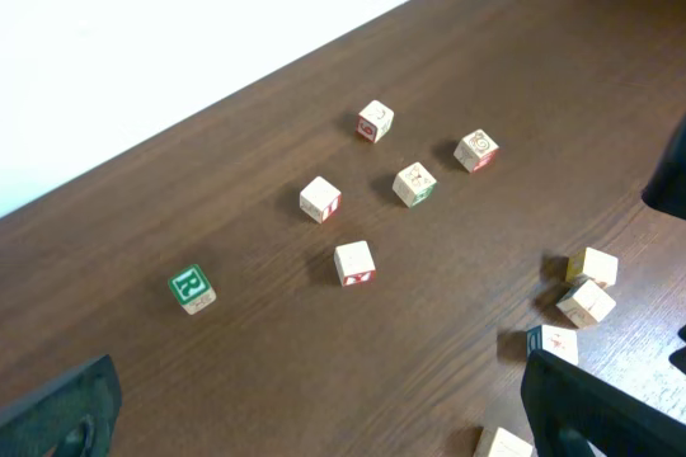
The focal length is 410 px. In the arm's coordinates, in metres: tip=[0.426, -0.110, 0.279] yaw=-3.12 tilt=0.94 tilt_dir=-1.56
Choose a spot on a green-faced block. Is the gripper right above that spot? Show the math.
Green-faced block: pixel (193, 292)
Where the gripper would land: (315, 427)
Error right in the picture ≈ -0.110 m
Error up in the picture ≈ 0.107 m
Picture right, in the arm's axes = (cos(yaw), sin(yaw)) = (cos(-3.12), sin(-3.12)) = (-1.000, -0.022)
Picture up, in the arm's axes = (-sin(yaw), cos(yaw)) = (0.022, -1.000)
Move = error right × picture right + error up × picture up = -0.110 × (-1.000, -0.022) + 0.107 × (0.022, -1.000) = (0.112, -0.105) m
Target = tip + move = (0.426, -0.110) + (0.112, -0.105) = (0.538, -0.215) m
Length of the move = √(0.112² + (-0.105)²) = 0.154 m
Lined up (within 0.02 m)? 0.154 ≥ 0.02, so no
